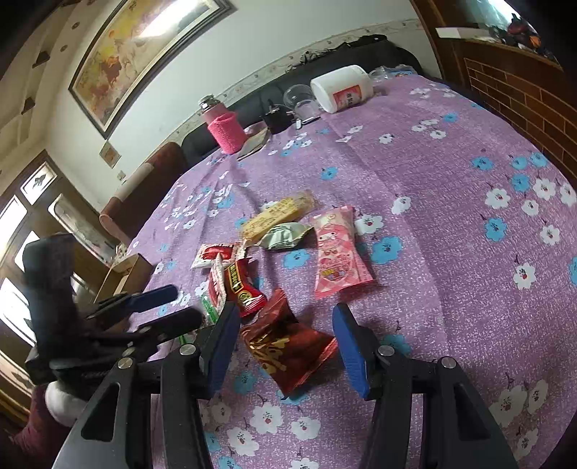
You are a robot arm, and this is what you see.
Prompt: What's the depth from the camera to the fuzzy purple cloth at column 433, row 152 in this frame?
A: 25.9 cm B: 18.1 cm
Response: B

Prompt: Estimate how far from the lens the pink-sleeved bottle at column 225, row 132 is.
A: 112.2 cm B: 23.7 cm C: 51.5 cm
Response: C

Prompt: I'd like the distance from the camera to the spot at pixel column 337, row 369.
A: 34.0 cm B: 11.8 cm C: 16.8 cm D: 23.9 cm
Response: B

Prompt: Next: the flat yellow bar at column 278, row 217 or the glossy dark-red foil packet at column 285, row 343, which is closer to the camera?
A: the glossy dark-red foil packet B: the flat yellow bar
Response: A

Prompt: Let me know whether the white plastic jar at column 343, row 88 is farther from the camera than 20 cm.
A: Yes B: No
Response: A

